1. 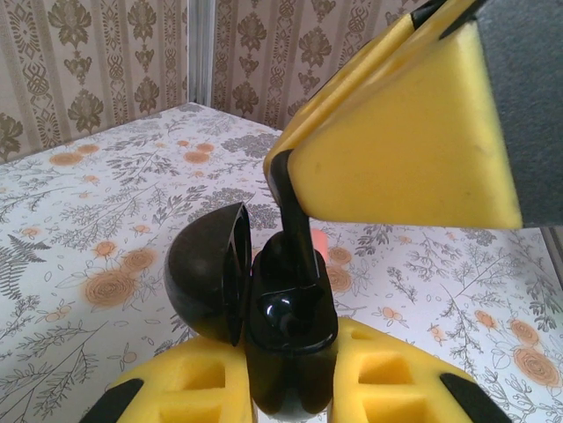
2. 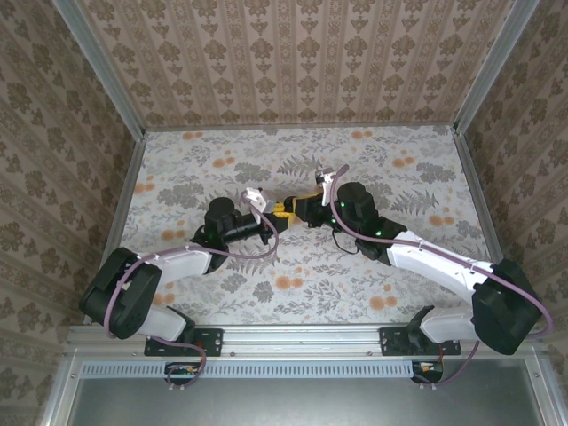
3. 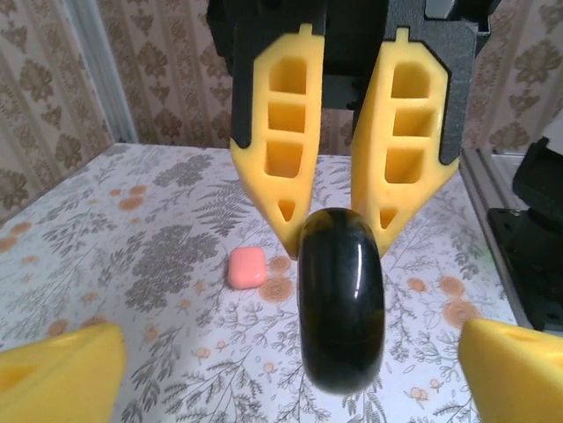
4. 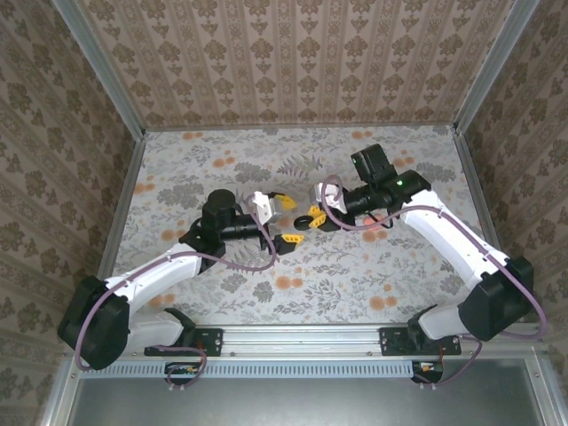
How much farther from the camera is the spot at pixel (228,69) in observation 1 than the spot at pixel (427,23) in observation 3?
673 mm.
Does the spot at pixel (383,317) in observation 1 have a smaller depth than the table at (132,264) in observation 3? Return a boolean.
True
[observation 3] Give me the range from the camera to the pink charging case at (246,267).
About 403 mm.
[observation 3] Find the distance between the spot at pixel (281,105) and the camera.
About 99 mm.
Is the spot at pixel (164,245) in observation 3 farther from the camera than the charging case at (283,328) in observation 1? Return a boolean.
True
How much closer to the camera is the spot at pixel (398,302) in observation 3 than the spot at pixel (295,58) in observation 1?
315 mm.
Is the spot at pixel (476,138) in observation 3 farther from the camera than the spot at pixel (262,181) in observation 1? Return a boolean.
True
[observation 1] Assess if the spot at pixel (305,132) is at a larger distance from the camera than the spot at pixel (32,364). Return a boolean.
False
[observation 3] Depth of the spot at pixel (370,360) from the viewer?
About 76 mm.
